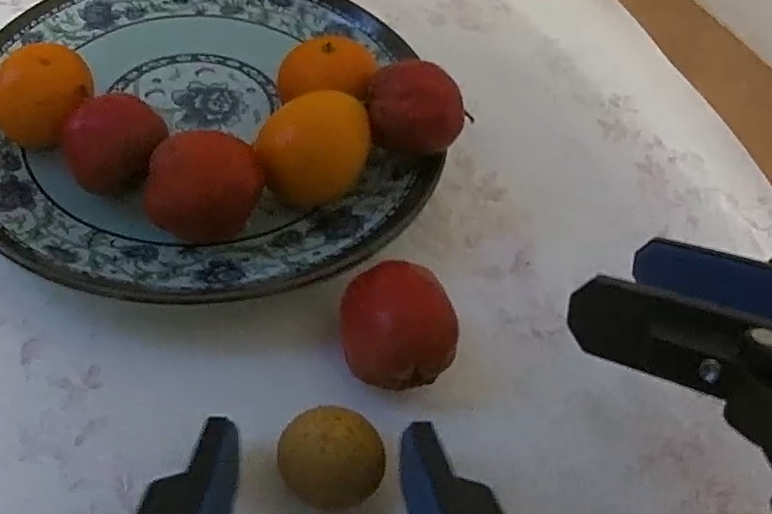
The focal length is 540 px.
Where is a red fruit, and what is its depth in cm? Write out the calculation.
Position in the image: (398, 315)
Endpoints: (386, 262), (411, 386)
Apparent size = sqrt((411 - 386)^2 + (386 - 262)^2) = 126 px
Actual size ≈ 3.2 cm
Distance from the camera = focal length * actual size / apparent size = 540 * 3.2 / 126 = 13.7 cm
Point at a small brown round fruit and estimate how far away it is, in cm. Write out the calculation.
Position in the image: (329, 447)
Endpoints: (277, 458), (385, 458)
Apparent size = 385 - 277 = 108 px
Actual size ≈ 2.4 cm
Distance from the camera = focal length * actual size / apparent size = 540 * 2.4 / 108 = 12.0 cm
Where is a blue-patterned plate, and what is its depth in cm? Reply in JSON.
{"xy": [196, 40], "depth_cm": 20.3}
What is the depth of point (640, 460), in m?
0.15
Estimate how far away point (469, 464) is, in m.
0.14
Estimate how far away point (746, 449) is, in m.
0.15
